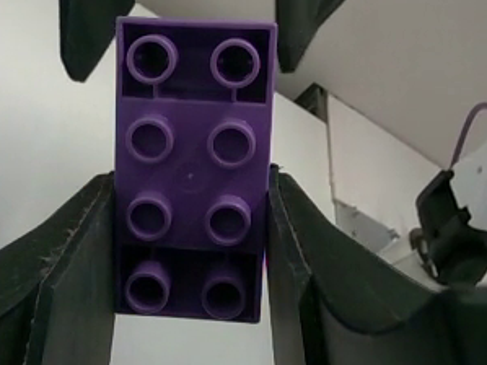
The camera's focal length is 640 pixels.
object width the purple lego: 30 millimeters
distance from camera to the purple lego: 127 millimeters
real length of the purple lego: 59 millimeters
